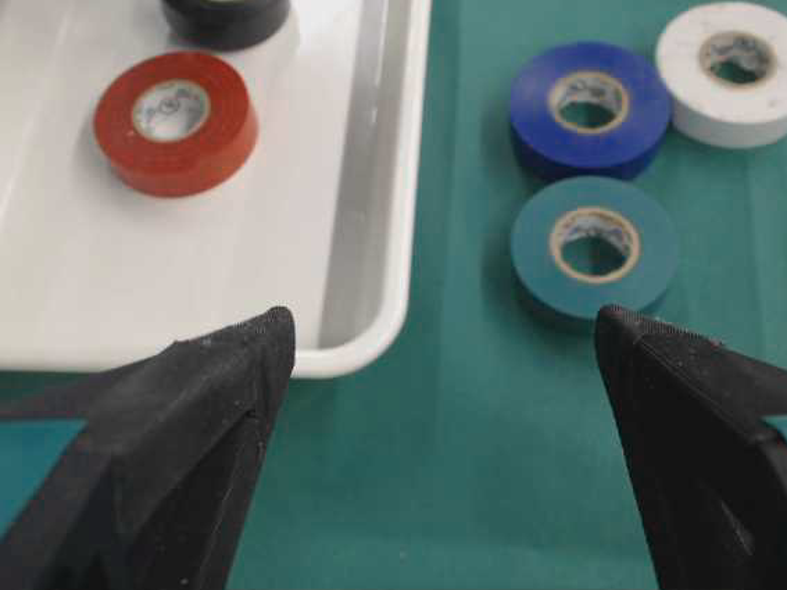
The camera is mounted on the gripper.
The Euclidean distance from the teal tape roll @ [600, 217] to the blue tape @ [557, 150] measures 1.5 inches.
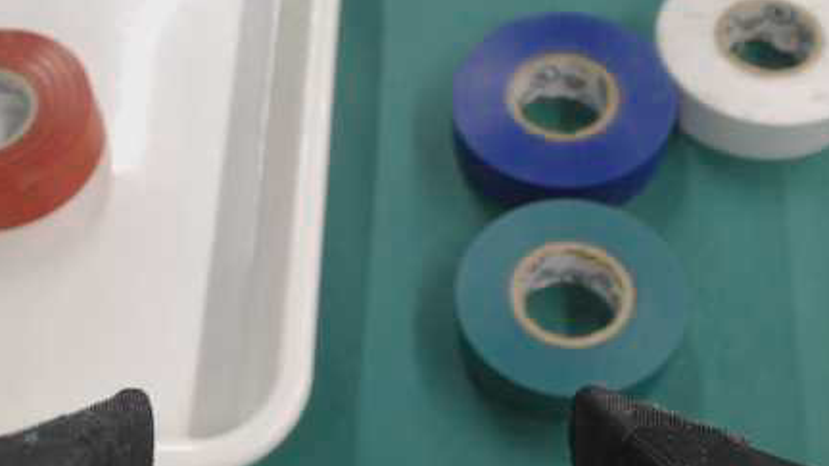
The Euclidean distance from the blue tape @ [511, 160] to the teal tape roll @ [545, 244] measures 1.3 inches.
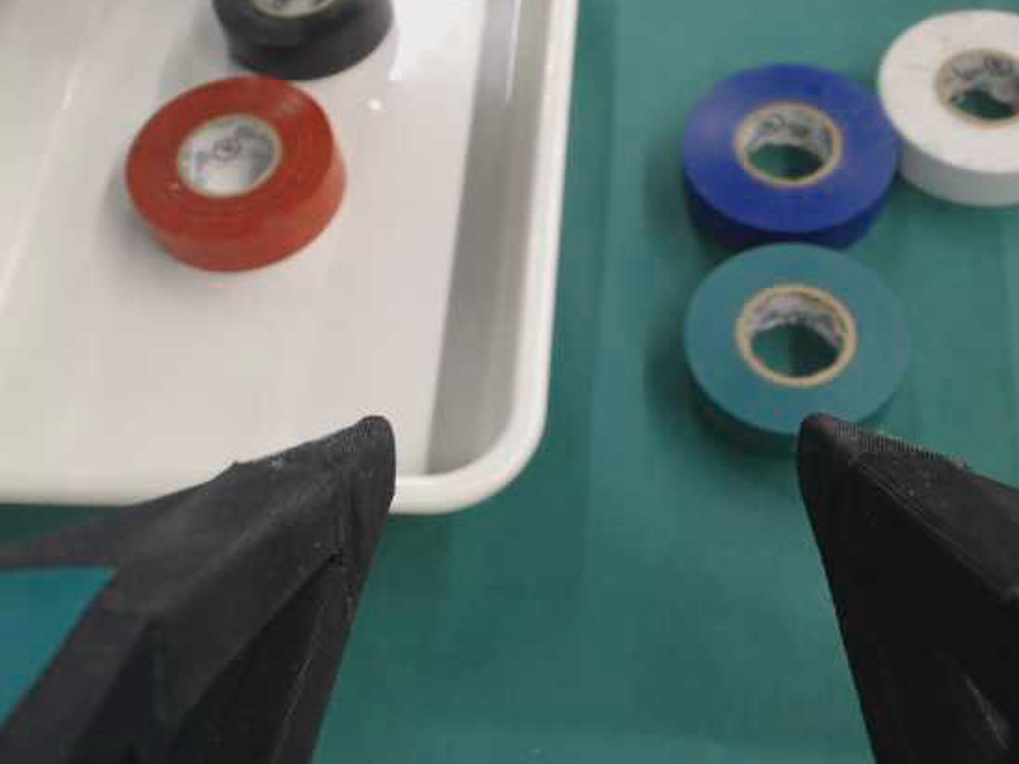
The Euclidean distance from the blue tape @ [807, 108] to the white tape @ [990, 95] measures 3.0 inches.
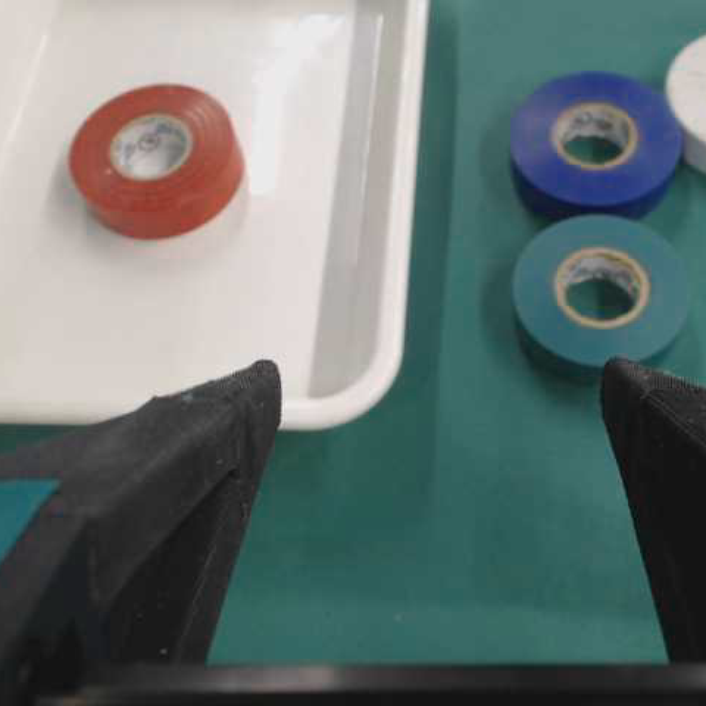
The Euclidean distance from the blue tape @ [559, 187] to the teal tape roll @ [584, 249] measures 1.3 inches.
